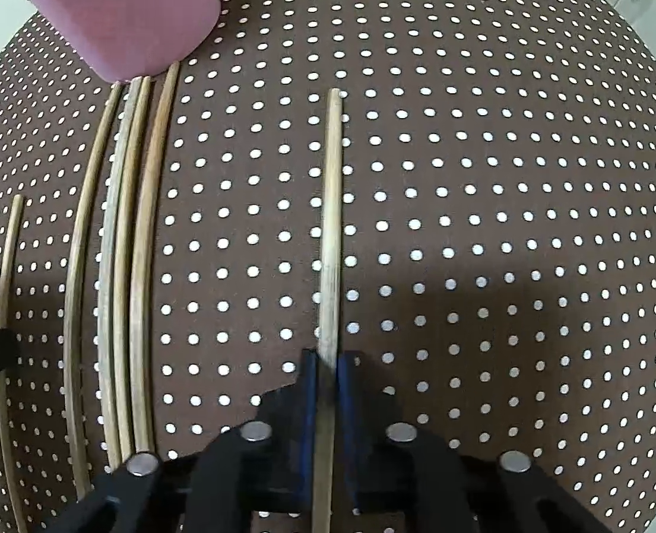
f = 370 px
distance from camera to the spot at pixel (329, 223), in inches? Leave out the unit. 5
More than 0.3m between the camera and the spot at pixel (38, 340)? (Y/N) N
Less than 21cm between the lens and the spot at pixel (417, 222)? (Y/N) Y
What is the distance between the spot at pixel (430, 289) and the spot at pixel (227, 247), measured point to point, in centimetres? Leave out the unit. 7
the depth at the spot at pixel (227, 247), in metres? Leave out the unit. 0.12
